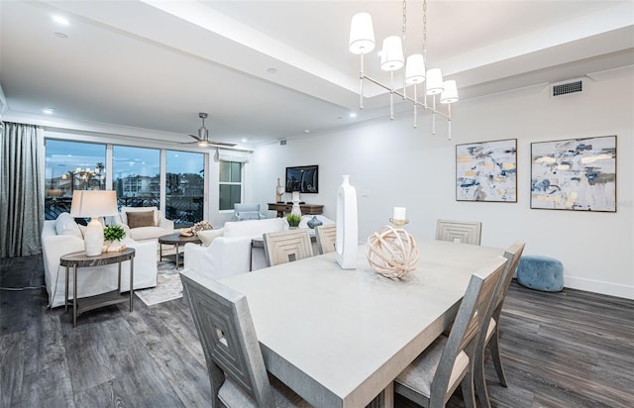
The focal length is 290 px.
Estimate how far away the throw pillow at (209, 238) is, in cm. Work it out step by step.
Endpoints: (196, 235), (223, 231)
True span ≈ 34.4 cm
Span in the image = √((223 − 196)² + (235 − 231)²) = 27 px
Depth = focal length × true span ÷ span in the image = 290 × 34.4 ÷ 27 = 369.5 cm
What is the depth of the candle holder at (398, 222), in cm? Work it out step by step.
Endpoints: (389, 220), (409, 222)
True span ≈ 11.8 cm
Span in the image = √((409 − 389)² + (222 − 220)²) = 20 px
Depth = focal length × true span ÷ span in the image = 290 × 11.8 ÷ 20 = 171.1 cm
